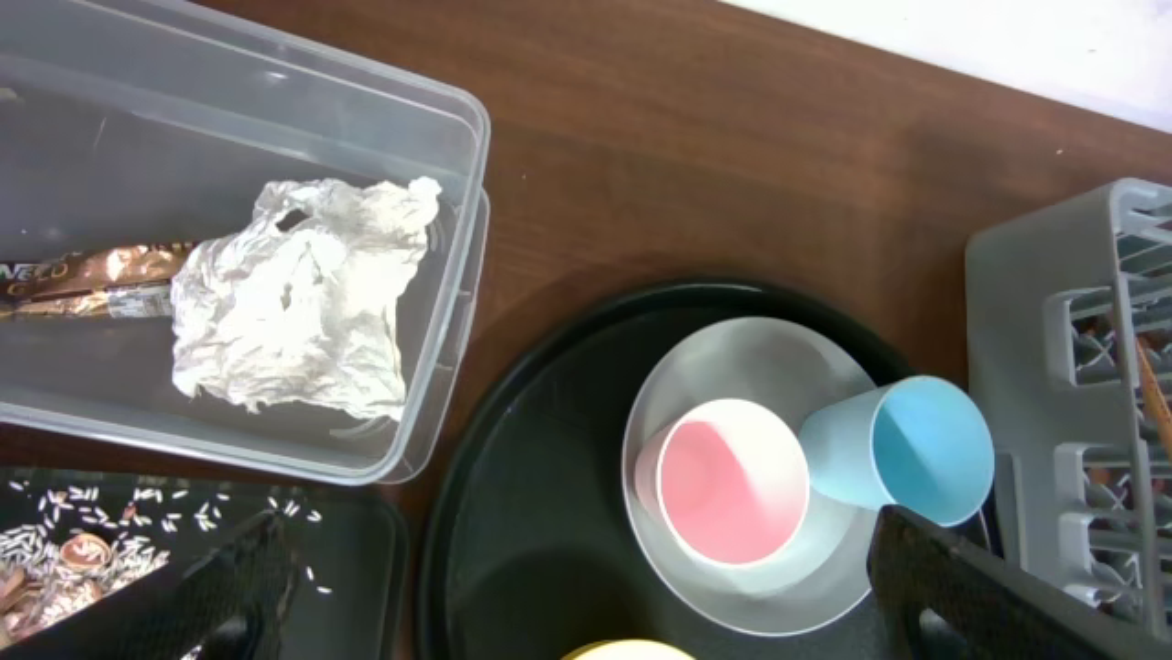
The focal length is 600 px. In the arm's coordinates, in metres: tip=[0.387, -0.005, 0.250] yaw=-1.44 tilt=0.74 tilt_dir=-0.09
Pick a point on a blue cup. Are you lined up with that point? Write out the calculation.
Blue cup: at (898, 446)
Spot straight below the gripper: (493, 502)
Gap right in the image ~ 0.228 m
Gap up in the image ~ 0.034 m
Image right, in the arm's axes = (cos(yaw), sin(yaw)) = (cos(-1.44), sin(-1.44)) = (0.130, -0.991)
Image up, in the arm's axes = (-sin(yaw), cos(yaw)) = (0.991, 0.130)
Move = gap right * image right + gap up * image up = 0.228 * (0.130, -0.991) + 0.034 * (0.991, 0.130) = (0.063, -0.222) m
Target = tip + move = (0.387, -0.005) + (0.063, -0.222) = (0.450, -0.227) m
Distance to move = sqrt(0.063**2 + (-0.222)**2) = 0.231 m
Lined up (within 0.02 m)? 0.231 >= 0.02, so no
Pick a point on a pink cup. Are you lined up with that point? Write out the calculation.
Pink cup: at (722, 475)
Spot straight below the gripper: (493, 502)
Gap right in the image ~ 0.107 m
Gap up in the image ~ 0.015 m
Image right, in the arm's axes = (cos(yaw), sin(yaw)) = (cos(-1.44), sin(-1.44)) = (0.130, -0.991)
Image up, in the arm's axes = (-sin(yaw), cos(yaw)) = (0.991, 0.130)
Move = gap right * image right + gap up * image up = 0.107 * (0.130, -0.991) + 0.015 * (0.991, 0.130) = (0.029, -0.104) m
Target = tip + move = (0.387, -0.005) + (0.029, -0.104) = (0.416, -0.109) m
Distance to move = sqrt(0.029**2 + (-0.104)**2) = 0.108 m
Lined up (within 0.02 m)? 0.108 >= 0.02, so no
